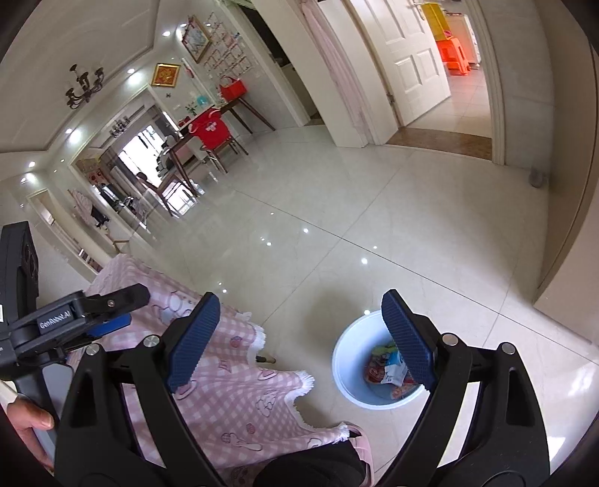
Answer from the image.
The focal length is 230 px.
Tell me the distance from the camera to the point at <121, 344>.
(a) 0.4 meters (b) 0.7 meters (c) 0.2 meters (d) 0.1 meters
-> (c)
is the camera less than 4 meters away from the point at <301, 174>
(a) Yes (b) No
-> (a)
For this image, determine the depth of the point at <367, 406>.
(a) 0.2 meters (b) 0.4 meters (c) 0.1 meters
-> (b)
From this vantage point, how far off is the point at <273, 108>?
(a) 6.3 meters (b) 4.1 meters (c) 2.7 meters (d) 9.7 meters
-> (c)
